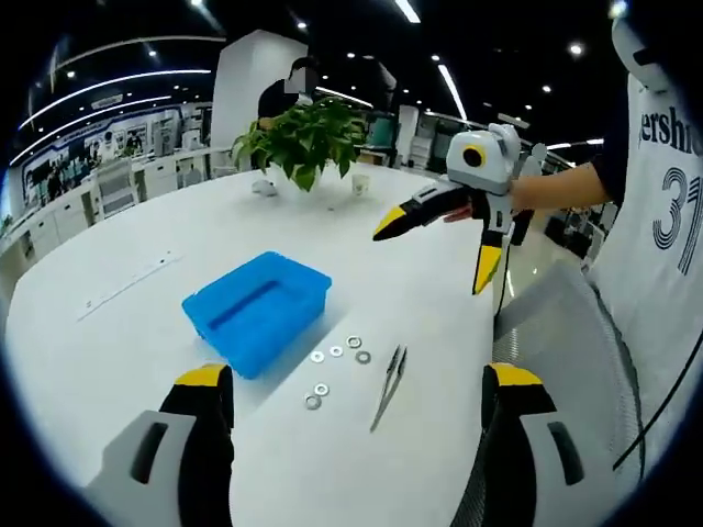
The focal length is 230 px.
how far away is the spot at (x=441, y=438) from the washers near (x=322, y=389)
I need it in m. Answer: 0.139
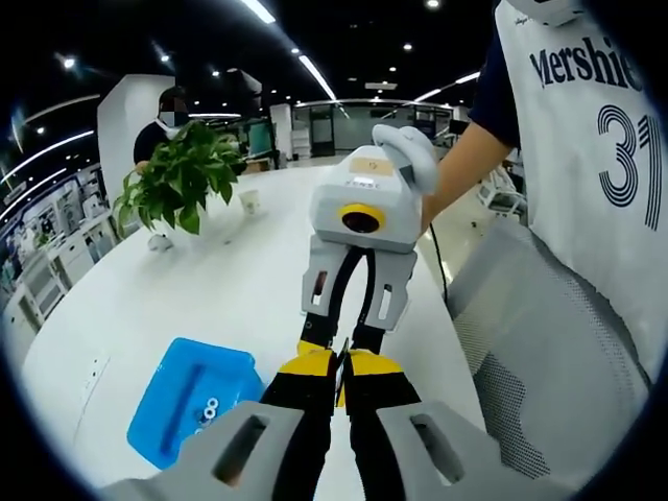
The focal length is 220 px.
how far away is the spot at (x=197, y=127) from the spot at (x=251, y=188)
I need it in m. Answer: 0.701
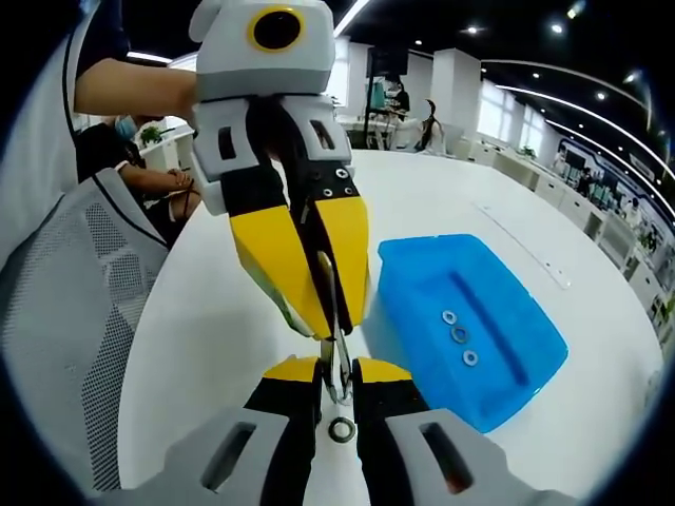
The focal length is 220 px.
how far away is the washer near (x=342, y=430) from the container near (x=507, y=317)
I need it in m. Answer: 0.176
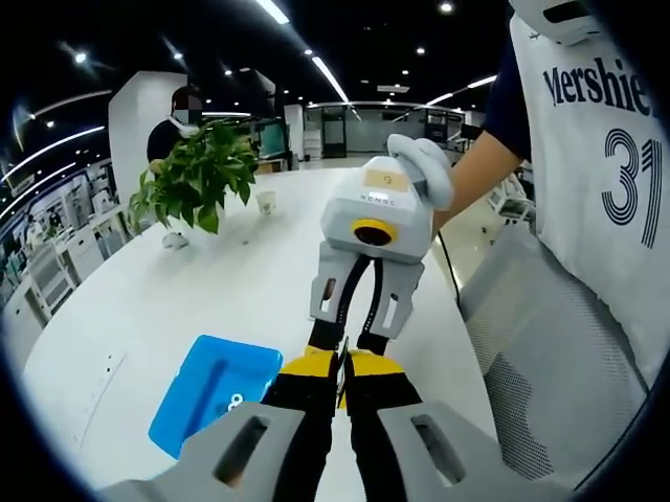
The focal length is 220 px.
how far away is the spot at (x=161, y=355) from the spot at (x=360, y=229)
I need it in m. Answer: 0.369
